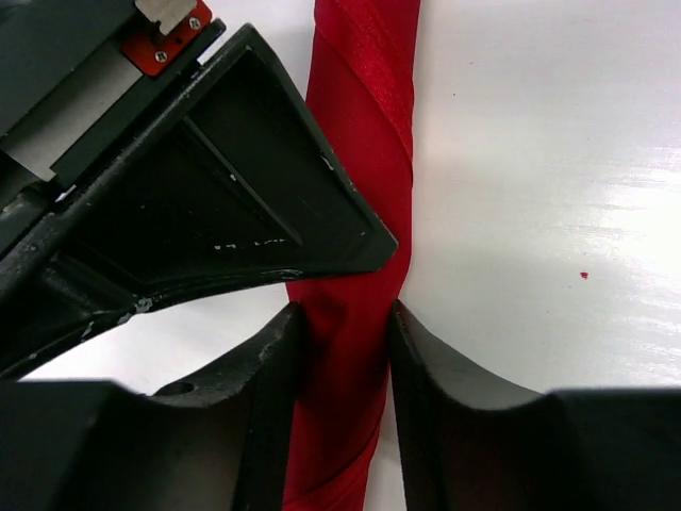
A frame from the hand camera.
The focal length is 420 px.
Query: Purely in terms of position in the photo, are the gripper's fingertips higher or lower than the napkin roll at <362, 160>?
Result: lower
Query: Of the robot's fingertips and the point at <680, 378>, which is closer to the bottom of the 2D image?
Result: the point at <680, 378>
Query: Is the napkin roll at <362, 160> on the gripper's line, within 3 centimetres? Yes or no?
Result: no
